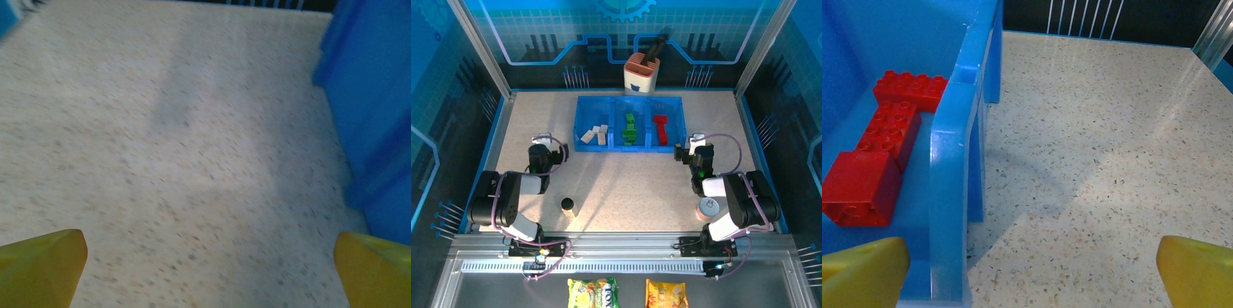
forward reach from the jaw tips to the blue tray near [376, 115]: 3.6 in
the blue tray near [376, 115] alignment move from the gripper axis: 4.3 in right / 0.8 in up
